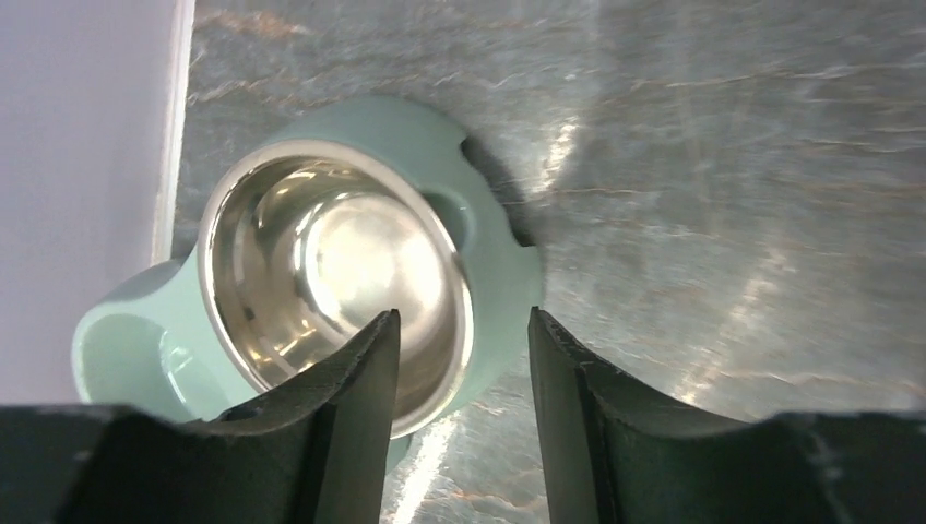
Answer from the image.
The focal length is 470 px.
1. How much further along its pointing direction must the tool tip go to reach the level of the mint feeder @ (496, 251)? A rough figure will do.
About 4 centimeters
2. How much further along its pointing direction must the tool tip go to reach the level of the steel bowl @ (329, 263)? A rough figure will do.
About 7 centimeters
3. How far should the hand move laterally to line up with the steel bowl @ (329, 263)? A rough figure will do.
Left: 7 centimeters
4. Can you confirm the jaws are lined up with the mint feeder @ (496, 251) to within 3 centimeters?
Yes
